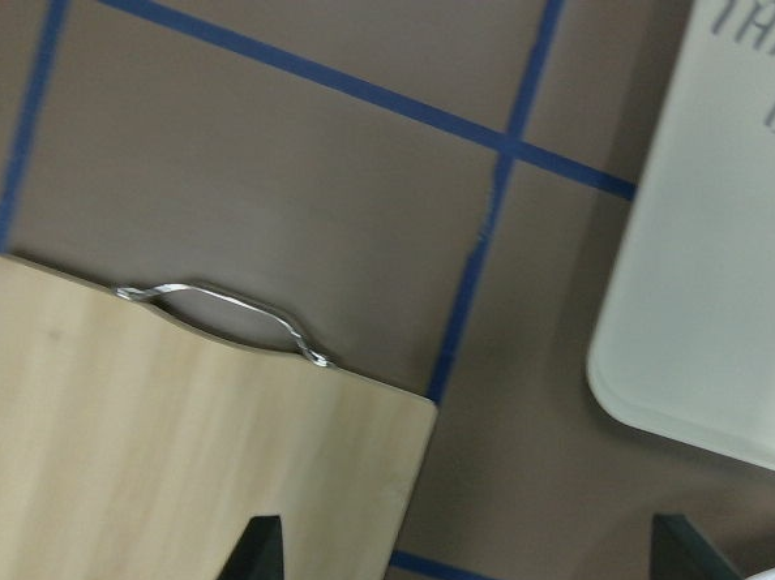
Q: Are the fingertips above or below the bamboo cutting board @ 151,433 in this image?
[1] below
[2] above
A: 1
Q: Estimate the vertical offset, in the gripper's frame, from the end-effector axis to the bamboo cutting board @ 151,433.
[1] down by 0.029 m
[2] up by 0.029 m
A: 1
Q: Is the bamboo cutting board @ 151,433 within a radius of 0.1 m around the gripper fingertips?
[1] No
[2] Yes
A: 1
